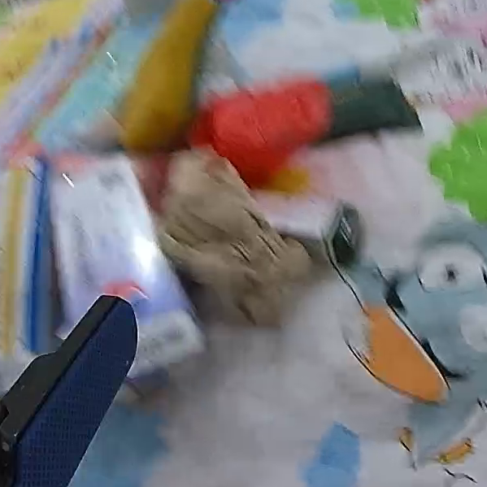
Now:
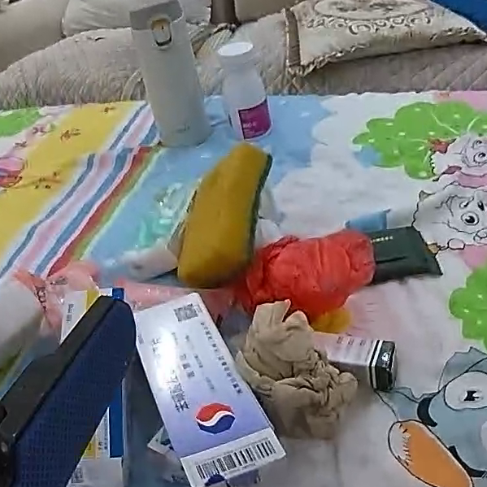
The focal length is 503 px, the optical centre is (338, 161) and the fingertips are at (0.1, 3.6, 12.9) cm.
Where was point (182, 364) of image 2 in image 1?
[96, 236]
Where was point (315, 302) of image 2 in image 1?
[261, 159]
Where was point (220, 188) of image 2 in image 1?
[163, 43]
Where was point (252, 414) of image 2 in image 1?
[167, 293]
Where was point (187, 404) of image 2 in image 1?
[92, 280]
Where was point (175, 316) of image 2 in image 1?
[99, 184]
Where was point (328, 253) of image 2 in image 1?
[278, 102]
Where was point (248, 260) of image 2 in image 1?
[190, 118]
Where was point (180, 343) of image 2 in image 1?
[99, 213]
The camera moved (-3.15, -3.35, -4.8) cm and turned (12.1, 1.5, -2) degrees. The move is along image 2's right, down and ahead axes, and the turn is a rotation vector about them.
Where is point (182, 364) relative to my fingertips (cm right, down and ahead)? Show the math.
Same point in image 1: (96, 236)
Lens distortion: noticeable, but triangulation still works here
Corrected for the turn = (96, 236) rotated by (-12.1, -1.5, 2) degrees = (61, 342)
Parallax in x = 61 - 182 = -121 px
Pixels from centre = 61 - 338 = -277 px
Depth = (focal length * move right - pixels from centre * move ahead) / parallax = (503 * (-3.15) - (-277) * (-4.8)) / (-121) = (-1584.45 - 1329.6) / (-121) = -2914.05 / (-121) = 24.1 cm
Right of the camera ≈ -8.2 cm
Down from the camera ≈ 10.6 cm
From the fingertips = (right, down, depth) - fingertips = (-8.2, 10.6, 24.1) - (0.1, 3.6, 12.9) = (-8.3, 7.0, 11.2) cm
If I closed now, would that point be between the fingertips? no
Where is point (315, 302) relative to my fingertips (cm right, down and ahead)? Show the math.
Same point in image 1: (261, 159)
Lens distortion: small
Corrected for the turn = (261, 159) rotated by (-12.1, -1.5, 2) degrees = (244, 264)
Parallax in x = 244 - 315 = -71 px
Pixels from centre = 244 - 338 = -94 px
Depth = (focal length * move right - pixels from centre * move ahead) / parallax = (503 * (-3.15) - (-94) * (-4.8)) / (-71) = (-1584.45 - 451.2) / (-71) = -2035.65 / (-71) = 28.7 cm
Right of the camera ≈ -1.3 cm
Down from the camera ≈ 8.2 cm
From the fingertips = (right, down, depth) - fingertips = (-1.3, 8.2, 28.7) - (0.1, 3.6, 12.9) = (-1.4, 4.6, 15.8) cm
If I closed now, would that point be between the fingertips? no
